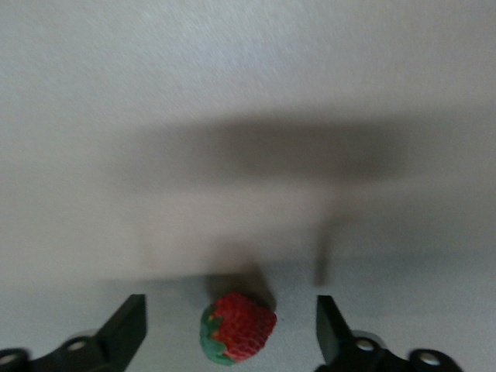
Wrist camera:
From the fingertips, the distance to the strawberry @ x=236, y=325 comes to 0.029 metres.
